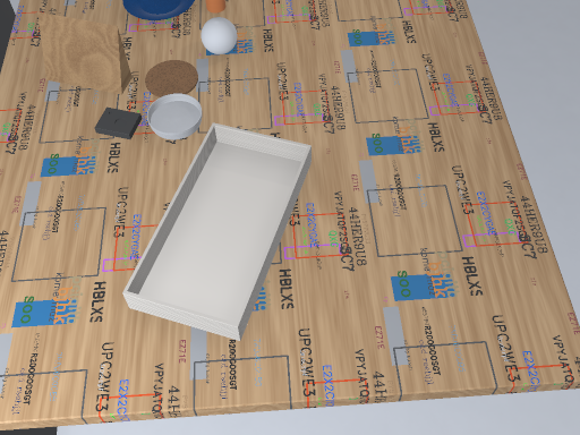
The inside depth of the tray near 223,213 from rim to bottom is 3.9 cm.
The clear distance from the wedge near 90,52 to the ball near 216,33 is 14.0 cm.
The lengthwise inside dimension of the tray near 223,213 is 31.9 cm.
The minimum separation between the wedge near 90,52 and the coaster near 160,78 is 2.6 cm.
